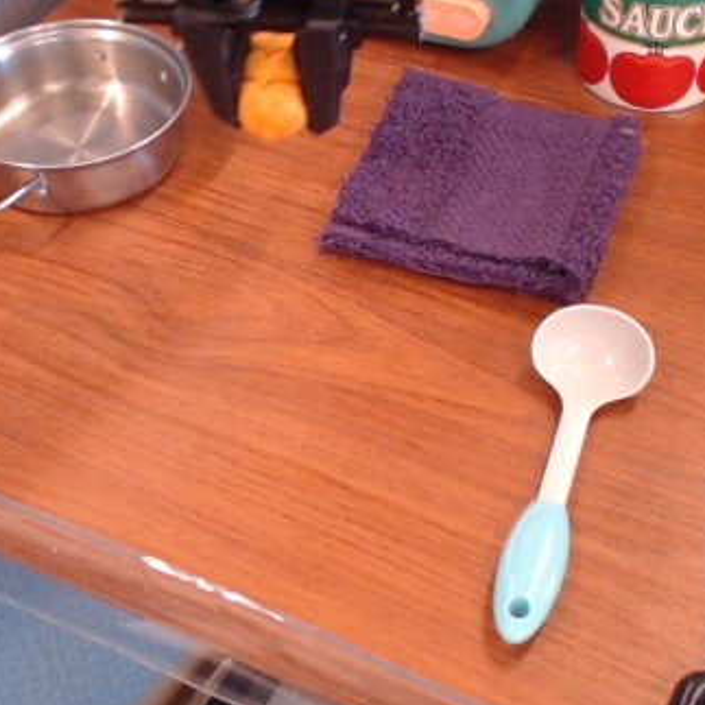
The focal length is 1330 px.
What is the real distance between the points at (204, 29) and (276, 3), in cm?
2.5
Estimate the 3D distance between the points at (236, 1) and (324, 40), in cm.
3.4
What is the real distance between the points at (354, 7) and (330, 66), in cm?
2.0
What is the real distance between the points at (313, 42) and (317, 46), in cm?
0.2
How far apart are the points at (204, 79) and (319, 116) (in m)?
0.040
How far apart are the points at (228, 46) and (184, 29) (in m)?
0.019
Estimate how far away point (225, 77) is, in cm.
44.0
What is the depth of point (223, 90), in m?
0.445
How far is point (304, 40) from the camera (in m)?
0.419
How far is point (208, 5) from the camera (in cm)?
42.5
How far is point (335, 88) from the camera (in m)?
0.434
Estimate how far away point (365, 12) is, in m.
0.421
